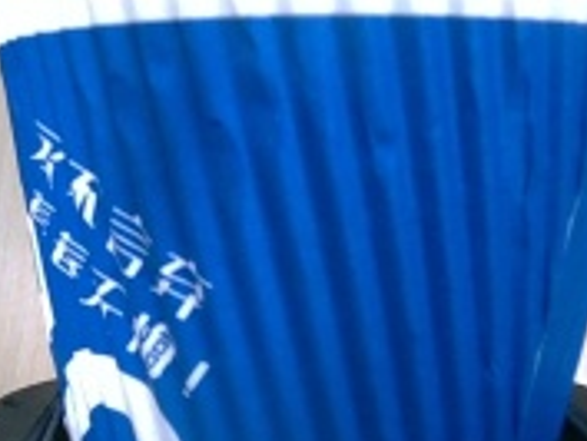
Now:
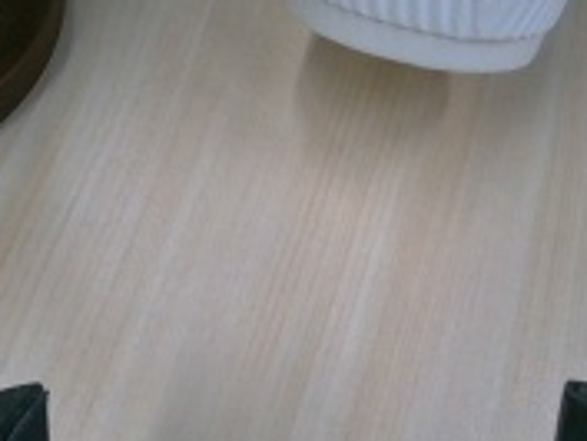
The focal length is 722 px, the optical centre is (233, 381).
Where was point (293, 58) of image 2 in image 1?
hidden
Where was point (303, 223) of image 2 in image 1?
hidden
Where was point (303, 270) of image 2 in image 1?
hidden
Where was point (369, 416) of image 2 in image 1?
out of view
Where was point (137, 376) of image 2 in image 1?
out of view
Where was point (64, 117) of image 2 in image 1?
out of view
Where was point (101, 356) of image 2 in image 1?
out of view
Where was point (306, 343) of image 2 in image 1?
out of view
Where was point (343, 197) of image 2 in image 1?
hidden
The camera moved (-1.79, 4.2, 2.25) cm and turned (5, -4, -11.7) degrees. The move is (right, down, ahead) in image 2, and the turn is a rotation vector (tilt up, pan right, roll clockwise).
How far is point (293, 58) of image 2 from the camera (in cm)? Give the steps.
Same point in image 1: hidden, so can't triangulate
Depth by eye ≈ 18.4 cm
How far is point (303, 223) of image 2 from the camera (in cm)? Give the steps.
Same point in image 1: hidden, so can't triangulate
Depth by eye ≈ 16.7 cm
